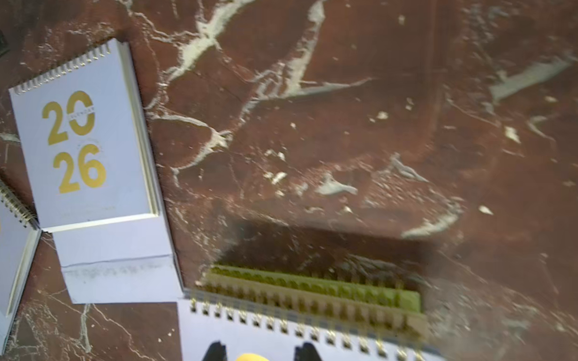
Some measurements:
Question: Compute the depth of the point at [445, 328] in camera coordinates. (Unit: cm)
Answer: 20.6 centimetres

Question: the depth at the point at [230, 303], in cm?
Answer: 19.2 centimetres

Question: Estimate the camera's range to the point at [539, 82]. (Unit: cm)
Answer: 17.4 centimetres

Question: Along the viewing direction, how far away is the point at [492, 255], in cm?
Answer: 19.2 centimetres

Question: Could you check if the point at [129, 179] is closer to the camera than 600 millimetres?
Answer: yes

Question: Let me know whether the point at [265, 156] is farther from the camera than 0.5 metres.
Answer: no

